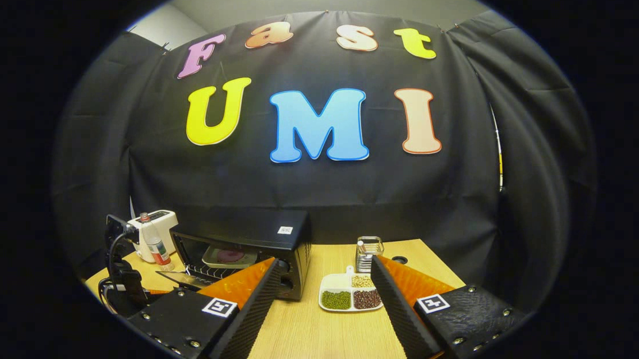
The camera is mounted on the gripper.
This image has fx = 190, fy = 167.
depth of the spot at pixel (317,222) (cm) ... 65.1
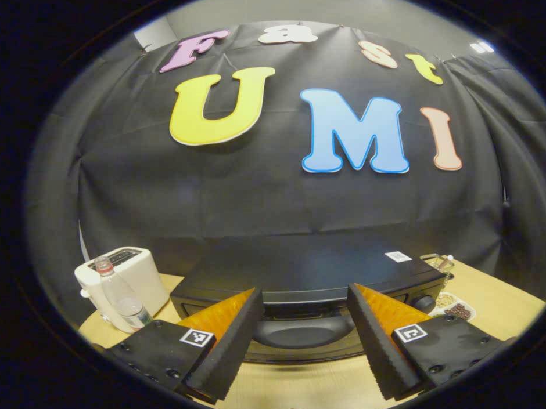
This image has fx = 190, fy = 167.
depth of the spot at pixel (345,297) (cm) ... 15.7
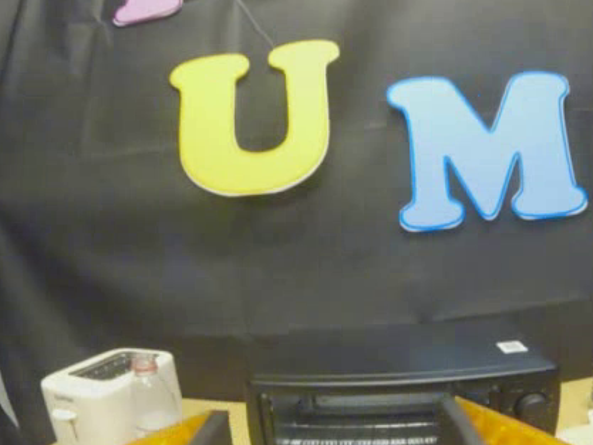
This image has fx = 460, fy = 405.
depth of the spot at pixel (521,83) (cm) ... 76.7
